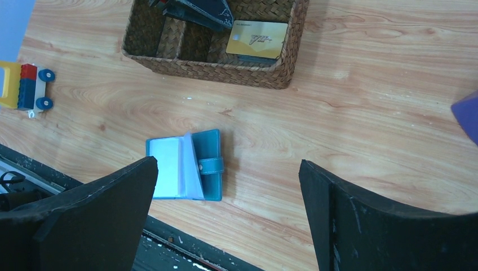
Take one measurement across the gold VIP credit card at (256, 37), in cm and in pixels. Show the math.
True span ≈ 5.5 cm
Opposite edges: (254, 56), (258, 21)
Span in the image = sqrt((258 - 254)^2 + (56 - 21)^2) = 35 px
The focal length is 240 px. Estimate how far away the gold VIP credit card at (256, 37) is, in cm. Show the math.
Depth = focal length * true span / span in the image = 240 * 5.5 / 35 = 37.7 cm
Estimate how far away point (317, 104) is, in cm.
34.4
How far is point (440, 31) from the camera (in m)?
0.306
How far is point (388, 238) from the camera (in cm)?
6.1
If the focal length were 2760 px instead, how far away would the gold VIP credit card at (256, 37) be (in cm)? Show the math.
Depth = focal length * true span / span in the image = 2760 * 5.5 / 35 = 433.7 cm
